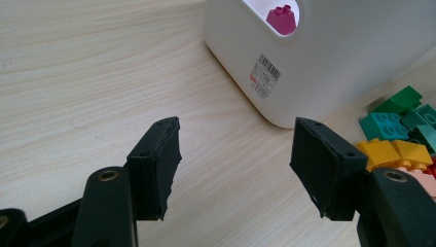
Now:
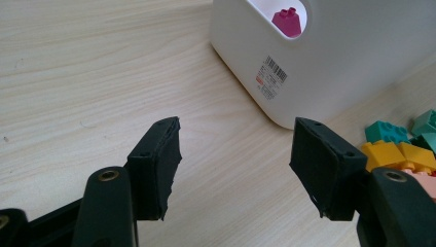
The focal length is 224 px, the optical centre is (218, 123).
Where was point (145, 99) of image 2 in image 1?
[137, 98]
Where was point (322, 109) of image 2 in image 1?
[316, 107]
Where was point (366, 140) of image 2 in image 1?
[362, 138]
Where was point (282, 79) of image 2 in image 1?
[275, 77]
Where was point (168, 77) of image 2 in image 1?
[161, 76]
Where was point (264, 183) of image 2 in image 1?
[259, 183]
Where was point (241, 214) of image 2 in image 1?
[234, 214]
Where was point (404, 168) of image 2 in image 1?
[400, 166]
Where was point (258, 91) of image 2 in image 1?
[252, 89]
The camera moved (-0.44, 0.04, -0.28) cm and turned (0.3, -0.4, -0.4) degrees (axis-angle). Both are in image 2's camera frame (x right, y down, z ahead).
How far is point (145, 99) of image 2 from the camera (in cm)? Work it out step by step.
In image 1: (137, 98)
Lens distortion: small
Corrected for the turn = (137, 98) rotated by (-0.3, 0.4, 0.4) degrees = (139, 99)
Disparity in x = 139 - 145 = -6 px, too small to triangulate
Estimated depth ≈ 21.5 cm
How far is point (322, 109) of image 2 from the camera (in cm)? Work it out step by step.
In image 1: (316, 107)
Lens distortion: small
Corrected for the turn = (316, 107) rotated by (-0.3, 0.4, 0.4) degrees = (318, 109)
Disparity in x = 318 - 322 = -4 px, too small to triangulate
Estimated depth ≈ 19.3 cm
